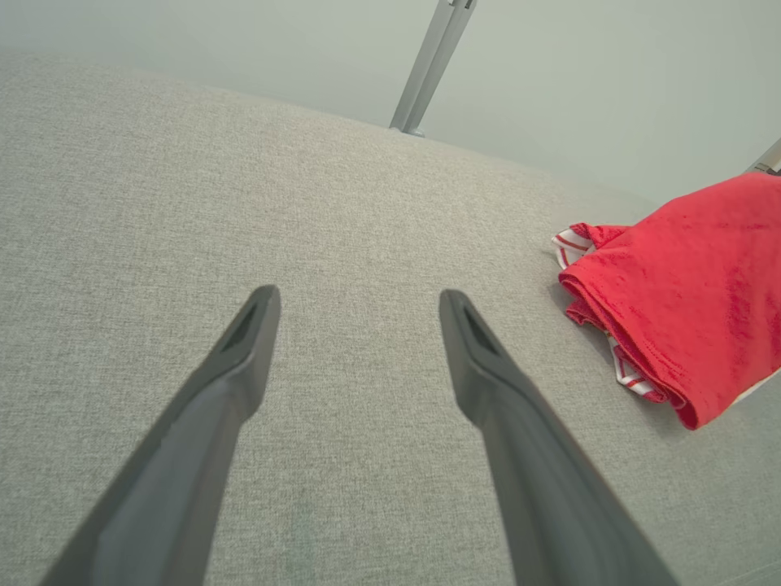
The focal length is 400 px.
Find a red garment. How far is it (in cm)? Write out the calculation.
Pixel: (713, 287)
Opposite edges: (690, 194), (747, 388)
Size in pixels = sqrt((747 - 690)**2 + (388 - 194)**2) = 202 px
Real size ~ 15.2 cm
Depth = focal length * real size / size in pixels = 400 * 15.2 / 202 = 30.1 cm
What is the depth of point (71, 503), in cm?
15.1
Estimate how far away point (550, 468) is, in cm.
6.2
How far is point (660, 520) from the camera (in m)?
0.233
